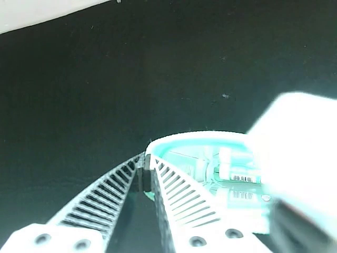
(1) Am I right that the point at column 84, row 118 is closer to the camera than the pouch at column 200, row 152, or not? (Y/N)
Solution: N
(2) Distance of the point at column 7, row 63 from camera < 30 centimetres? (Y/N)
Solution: N
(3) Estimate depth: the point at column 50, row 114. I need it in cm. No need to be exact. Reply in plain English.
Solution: The distance from the camera to the point at column 50, row 114 is 36 centimetres.
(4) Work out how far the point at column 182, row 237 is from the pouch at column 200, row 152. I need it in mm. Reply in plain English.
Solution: The direct distance between the point at column 182, row 237 and the pouch at column 200, row 152 works out to 103 millimetres.
